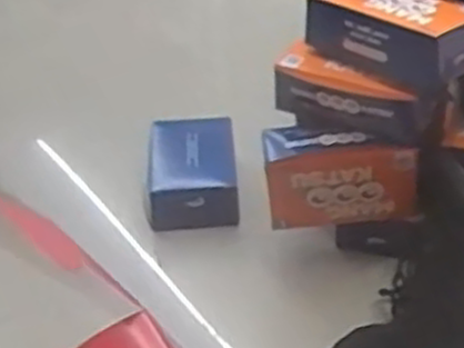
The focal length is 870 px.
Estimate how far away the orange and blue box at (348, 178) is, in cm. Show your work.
Edges: (264, 176), (416, 176)
Actual size ≈ 17.5 cm
Size in pixels = 416 − 264 = 152 px
Distance from the camera = focal length × actual size ÷ size in pixels = 870 × 17.5 ÷ 152 = 100.2 cm
